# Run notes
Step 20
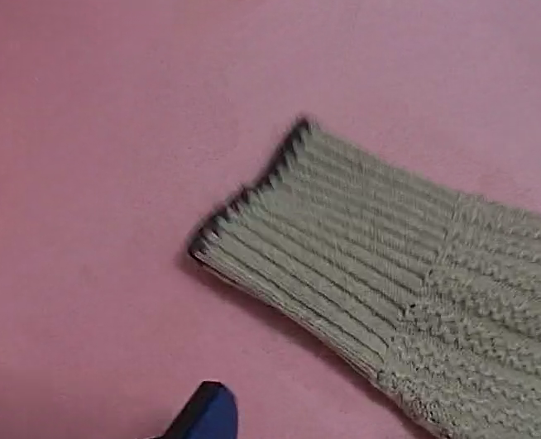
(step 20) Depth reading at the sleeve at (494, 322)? About 17.1 cm
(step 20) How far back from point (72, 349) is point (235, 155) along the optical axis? About 5.1 cm
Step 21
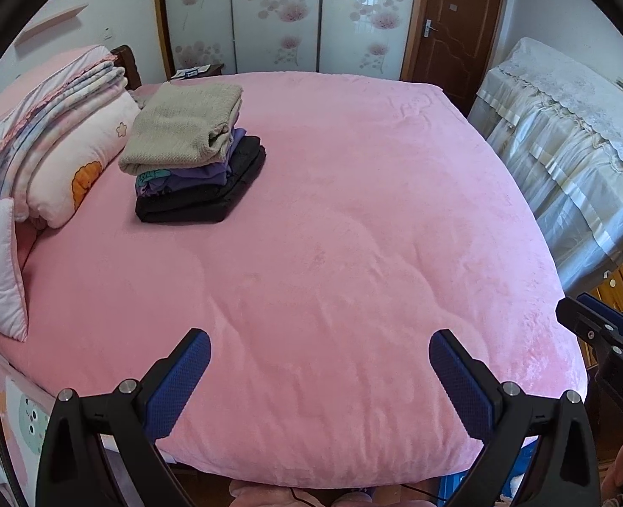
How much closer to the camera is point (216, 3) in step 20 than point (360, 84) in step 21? 88.1 cm
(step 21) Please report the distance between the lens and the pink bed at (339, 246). About 52.7 cm
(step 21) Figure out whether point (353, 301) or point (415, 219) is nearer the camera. Point (353, 301)
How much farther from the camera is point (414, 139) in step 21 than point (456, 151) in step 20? 58.2 cm
